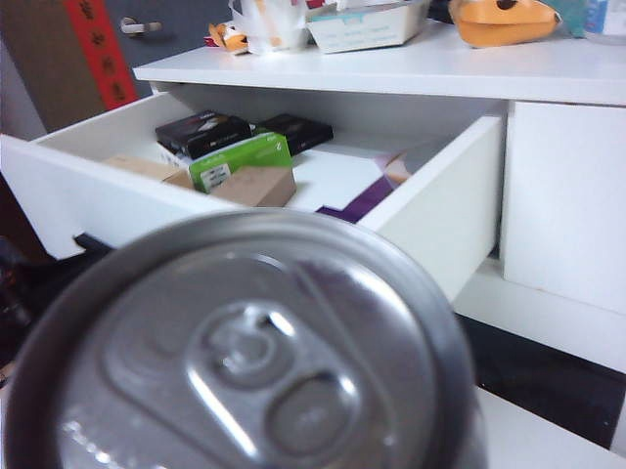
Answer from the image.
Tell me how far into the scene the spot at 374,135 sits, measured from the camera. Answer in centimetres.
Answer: Approx. 65.4 cm.
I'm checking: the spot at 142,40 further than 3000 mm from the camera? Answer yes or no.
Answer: No.
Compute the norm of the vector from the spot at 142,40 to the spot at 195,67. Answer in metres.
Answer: Approx. 0.881 m.
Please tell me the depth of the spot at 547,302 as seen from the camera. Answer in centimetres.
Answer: Approx. 44.8 cm.
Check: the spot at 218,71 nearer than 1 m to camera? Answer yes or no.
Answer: Yes.
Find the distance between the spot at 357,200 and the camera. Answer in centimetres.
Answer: Approx. 52.7 cm.
